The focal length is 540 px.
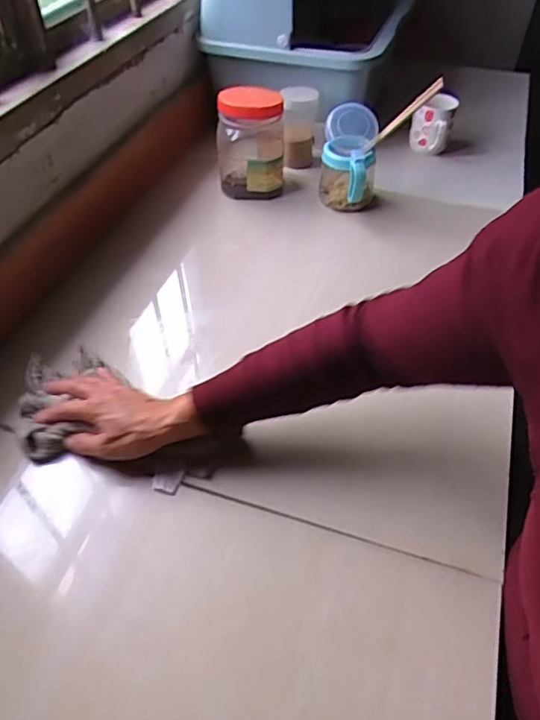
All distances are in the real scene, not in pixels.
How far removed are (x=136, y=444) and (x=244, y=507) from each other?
4.62 inches

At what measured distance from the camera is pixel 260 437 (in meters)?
0.537

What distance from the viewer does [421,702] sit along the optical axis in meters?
0.405

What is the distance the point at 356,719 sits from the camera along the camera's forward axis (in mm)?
402

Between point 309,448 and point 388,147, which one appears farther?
point 388,147

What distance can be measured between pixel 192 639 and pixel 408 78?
120.7cm

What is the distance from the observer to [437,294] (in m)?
0.388

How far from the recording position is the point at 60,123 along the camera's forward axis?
0.677 metres

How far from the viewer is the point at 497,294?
0.894ft

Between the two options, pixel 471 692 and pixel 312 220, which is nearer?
pixel 471 692

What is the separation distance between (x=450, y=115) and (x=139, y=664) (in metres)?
0.934

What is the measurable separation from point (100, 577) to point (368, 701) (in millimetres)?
237

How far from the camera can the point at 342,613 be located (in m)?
0.446

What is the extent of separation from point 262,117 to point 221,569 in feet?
2.107

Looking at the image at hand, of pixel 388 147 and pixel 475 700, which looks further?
pixel 388 147

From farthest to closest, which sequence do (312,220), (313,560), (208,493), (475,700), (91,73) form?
(312,220)
(91,73)
(208,493)
(313,560)
(475,700)

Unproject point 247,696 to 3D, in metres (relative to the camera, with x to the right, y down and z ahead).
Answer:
(-0.017, 0.254, 0.411)

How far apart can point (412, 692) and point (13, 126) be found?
67.1cm

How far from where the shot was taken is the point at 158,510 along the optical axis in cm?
50.7

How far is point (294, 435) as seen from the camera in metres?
0.537

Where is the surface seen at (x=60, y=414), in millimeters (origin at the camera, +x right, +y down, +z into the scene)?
(-208, 55, 542)

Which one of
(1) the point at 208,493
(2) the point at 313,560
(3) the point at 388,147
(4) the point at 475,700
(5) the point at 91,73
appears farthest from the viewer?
(3) the point at 388,147

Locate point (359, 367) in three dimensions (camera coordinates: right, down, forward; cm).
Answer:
(8.1, 0.6, 48.9)
